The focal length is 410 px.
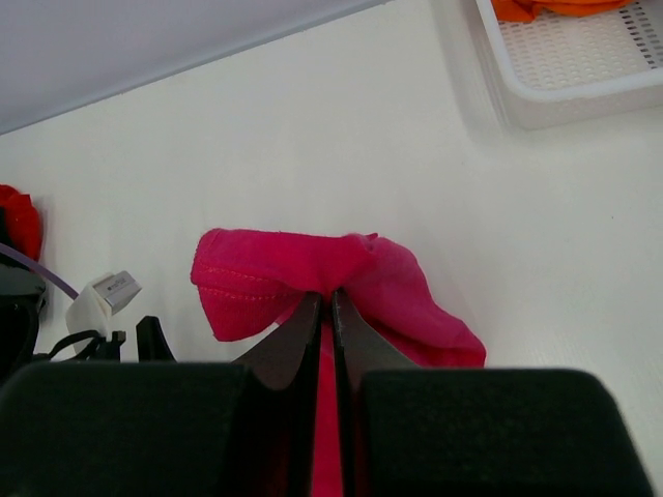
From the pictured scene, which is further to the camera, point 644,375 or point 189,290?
point 189,290

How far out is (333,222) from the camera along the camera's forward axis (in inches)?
19.62

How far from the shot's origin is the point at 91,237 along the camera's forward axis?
0.59 meters

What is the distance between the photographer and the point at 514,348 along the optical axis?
39.9 cm

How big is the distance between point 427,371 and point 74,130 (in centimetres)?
81.3

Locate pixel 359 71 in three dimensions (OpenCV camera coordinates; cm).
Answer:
(3.8, -24.9, 57.1)

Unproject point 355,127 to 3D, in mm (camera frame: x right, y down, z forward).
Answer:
(30, -160, 539)

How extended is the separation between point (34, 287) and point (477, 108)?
19.29 inches

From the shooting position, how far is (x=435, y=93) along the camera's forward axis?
52.8 centimetres

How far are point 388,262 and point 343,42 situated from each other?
1.747 ft

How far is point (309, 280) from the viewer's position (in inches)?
5.58

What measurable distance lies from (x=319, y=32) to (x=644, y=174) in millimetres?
474

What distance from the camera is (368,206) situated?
49.4 cm

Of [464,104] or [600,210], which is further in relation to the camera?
[464,104]

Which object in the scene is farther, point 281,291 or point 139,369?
point 281,291

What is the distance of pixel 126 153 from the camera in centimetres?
62.9

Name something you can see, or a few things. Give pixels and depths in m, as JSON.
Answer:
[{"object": "crimson t-shirt", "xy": [311, 267], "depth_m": 0.143}]

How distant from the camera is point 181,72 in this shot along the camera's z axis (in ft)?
2.18
